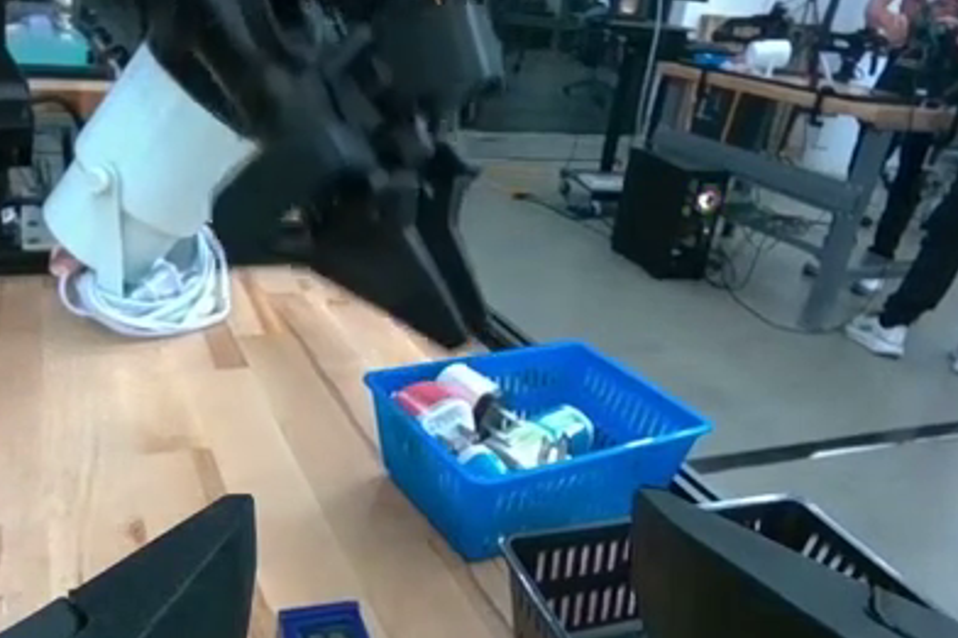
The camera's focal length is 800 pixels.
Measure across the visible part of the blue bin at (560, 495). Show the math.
True size ≈ 16.2 cm
Opposite edges: (390, 473), (689, 408)
Size in the image = √((689 - 390)² + (473 - 408)²) = 306 px
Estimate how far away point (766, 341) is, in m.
2.957
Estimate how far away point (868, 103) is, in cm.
231.4
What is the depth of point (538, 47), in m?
4.385
